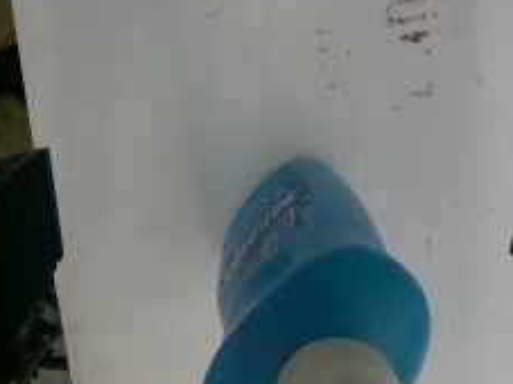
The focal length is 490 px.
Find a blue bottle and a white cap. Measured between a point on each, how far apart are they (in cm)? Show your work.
Blue bottle: at (324, 310), depth ~ 13.8 cm
White cap: at (337, 373), depth ~ 11.8 cm
Gap across the image ~ 0.8 cm
Depth gap = 13.8 - 11.8 = 2.0 cm
Distance = sqrt(gap across the image**2 + depth gap**2) = sqrt(0.8**2 + 2.0**2) = 2.2 cm
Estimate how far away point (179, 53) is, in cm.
29.9
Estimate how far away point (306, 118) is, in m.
0.299
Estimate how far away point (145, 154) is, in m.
0.306
